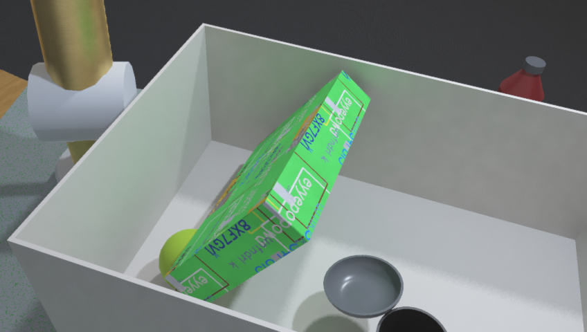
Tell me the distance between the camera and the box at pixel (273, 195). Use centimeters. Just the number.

46.1

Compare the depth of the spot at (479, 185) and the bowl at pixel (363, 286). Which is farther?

spot at (479, 185)

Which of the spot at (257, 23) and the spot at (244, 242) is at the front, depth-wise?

spot at (244, 242)

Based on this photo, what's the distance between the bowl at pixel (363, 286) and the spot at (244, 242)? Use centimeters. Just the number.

20.1

